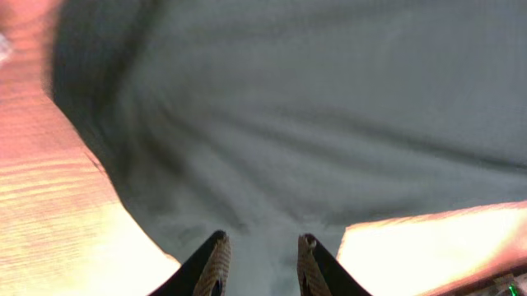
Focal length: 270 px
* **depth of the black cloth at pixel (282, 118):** 236 millimeters
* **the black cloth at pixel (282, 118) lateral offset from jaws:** 17 millimeters right
